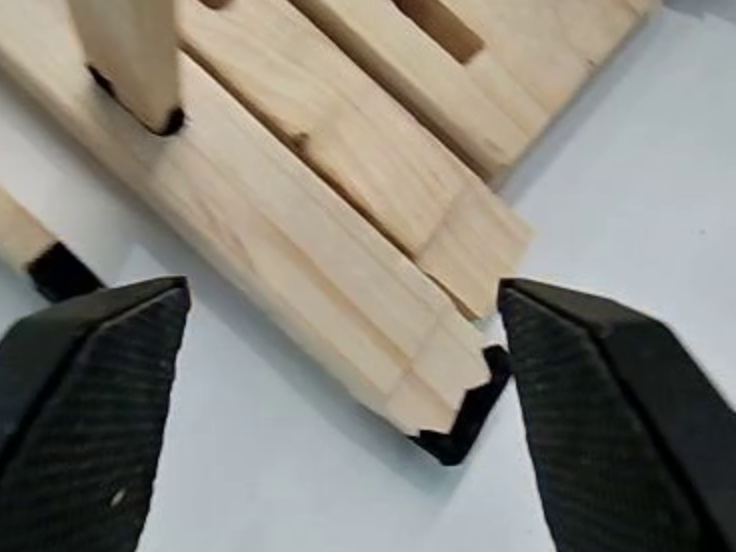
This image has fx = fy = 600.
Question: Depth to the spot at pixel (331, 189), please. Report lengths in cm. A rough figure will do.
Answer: Around 17 centimetres.

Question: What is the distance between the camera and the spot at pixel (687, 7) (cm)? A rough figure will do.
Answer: Roughly 27 centimetres from the viewpoint.

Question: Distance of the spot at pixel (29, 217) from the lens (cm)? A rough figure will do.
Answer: Approximately 14 centimetres.

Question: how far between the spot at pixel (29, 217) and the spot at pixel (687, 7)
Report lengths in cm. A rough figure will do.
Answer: I get 28 centimetres.

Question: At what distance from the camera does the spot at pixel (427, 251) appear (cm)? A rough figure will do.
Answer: It's about 17 centimetres away.

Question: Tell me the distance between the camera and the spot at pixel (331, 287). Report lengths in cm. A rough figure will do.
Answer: It's roughly 16 centimetres from the lens.

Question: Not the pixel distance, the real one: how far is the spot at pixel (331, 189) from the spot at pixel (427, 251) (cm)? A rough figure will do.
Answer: It comes to 3 centimetres.

